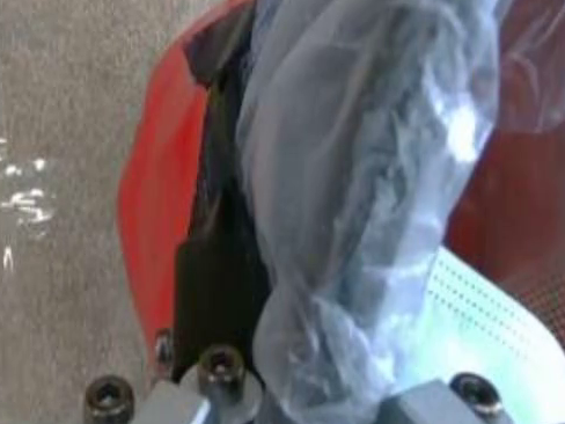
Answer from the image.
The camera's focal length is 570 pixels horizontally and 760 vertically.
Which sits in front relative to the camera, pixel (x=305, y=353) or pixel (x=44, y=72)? Pixel (x=305, y=353)
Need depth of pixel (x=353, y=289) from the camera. Around 9.0 cm
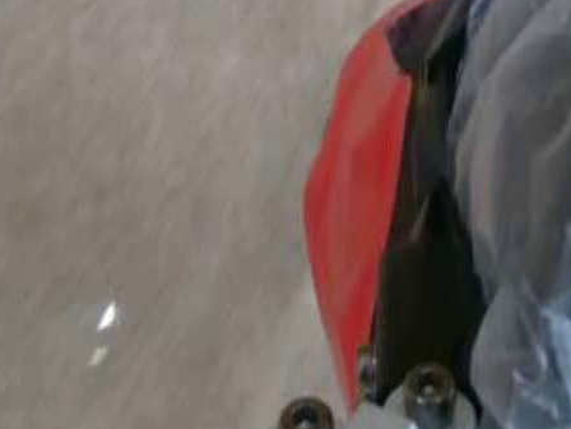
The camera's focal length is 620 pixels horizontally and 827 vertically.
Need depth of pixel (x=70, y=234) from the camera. Around 41.2 cm
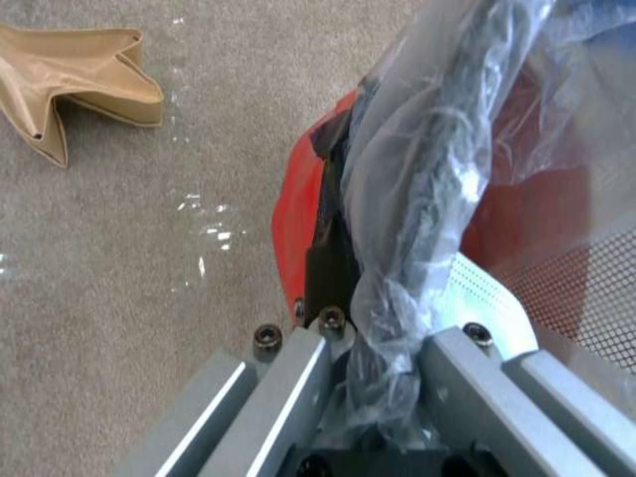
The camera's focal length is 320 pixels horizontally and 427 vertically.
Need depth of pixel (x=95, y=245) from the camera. Around 33.6 cm
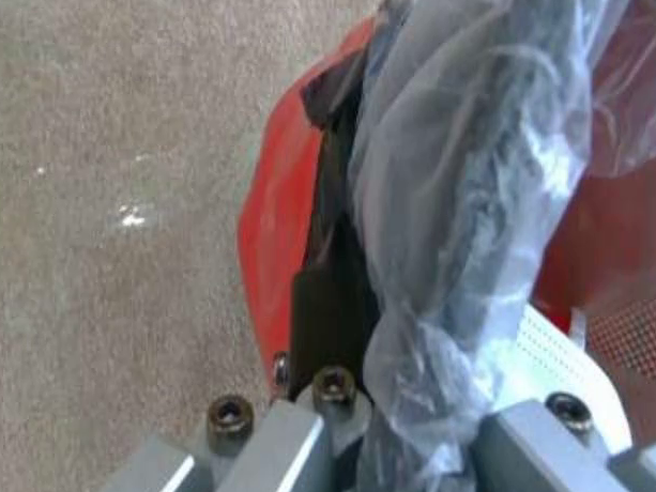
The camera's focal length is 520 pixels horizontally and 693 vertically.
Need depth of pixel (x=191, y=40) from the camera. Around 40.6 cm
